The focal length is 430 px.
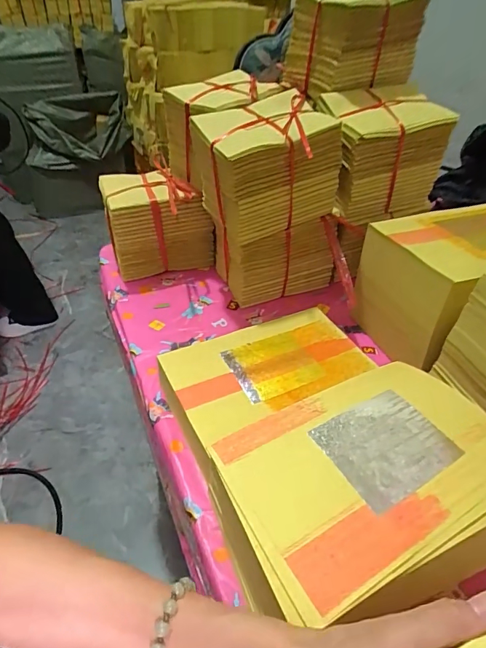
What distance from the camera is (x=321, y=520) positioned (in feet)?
1.06

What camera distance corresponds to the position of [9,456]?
127.1 centimetres

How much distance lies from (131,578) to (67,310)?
1667mm

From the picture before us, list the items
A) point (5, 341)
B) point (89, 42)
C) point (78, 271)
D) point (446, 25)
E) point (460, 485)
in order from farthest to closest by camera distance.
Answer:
point (89, 42)
point (78, 271)
point (5, 341)
point (446, 25)
point (460, 485)

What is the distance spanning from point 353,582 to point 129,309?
49.4cm

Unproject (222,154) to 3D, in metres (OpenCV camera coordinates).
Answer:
(-0.024, -0.199, 0.504)

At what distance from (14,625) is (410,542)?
0.878 ft

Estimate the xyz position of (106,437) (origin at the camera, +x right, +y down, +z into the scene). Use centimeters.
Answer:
(-41.9, 34.9, 131.7)

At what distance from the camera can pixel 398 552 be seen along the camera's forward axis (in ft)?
1.00

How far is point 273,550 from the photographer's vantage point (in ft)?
1.01

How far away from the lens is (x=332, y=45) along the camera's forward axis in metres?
0.60

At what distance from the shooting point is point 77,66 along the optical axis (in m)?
2.40

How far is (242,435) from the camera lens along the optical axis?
382 mm

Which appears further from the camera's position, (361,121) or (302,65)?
(302,65)

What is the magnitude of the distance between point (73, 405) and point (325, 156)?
1.21 metres

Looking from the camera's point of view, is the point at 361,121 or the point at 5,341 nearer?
the point at 361,121

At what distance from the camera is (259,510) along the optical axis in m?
0.33

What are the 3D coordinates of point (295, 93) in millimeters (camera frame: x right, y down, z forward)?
(69, -303, 565)

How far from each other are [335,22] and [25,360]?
1459 millimetres

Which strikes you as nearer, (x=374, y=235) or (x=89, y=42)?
(x=374, y=235)

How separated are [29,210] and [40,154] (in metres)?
0.32

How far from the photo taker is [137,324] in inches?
25.41

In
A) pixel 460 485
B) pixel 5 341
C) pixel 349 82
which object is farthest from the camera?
pixel 5 341
